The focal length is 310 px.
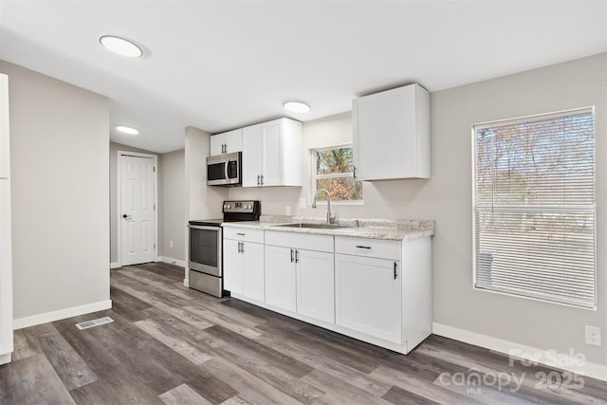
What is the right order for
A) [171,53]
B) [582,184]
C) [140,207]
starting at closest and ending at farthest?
[582,184], [171,53], [140,207]

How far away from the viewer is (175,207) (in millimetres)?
5887

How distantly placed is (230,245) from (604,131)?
11.4 ft

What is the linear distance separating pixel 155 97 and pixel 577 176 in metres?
4.00

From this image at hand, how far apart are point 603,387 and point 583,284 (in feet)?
2.07

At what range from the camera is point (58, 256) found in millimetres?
3316

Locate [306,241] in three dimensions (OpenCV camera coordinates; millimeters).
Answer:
(31, 366, 2922)

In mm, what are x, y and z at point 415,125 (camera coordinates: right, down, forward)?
(939, -642, 2594)

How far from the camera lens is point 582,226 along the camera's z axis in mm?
2113

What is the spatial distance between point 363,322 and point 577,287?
4.92 feet

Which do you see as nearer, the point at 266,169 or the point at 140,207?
the point at 266,169

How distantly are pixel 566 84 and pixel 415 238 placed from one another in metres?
1.49

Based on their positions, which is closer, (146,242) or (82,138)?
(82,138)

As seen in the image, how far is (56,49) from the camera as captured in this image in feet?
9.05

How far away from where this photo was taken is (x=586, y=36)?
1.91m

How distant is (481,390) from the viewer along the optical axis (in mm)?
1951

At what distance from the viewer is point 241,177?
4.22m

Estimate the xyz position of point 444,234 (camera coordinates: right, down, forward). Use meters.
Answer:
(1.23, 0.28, 2.72)

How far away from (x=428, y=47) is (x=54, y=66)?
3439 millimetres

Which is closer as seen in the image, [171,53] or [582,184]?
[582,184]

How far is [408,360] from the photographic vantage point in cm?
231

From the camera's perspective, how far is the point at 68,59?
114 inches

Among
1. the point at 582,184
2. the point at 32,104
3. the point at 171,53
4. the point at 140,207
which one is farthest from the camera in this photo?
the point at 140,207
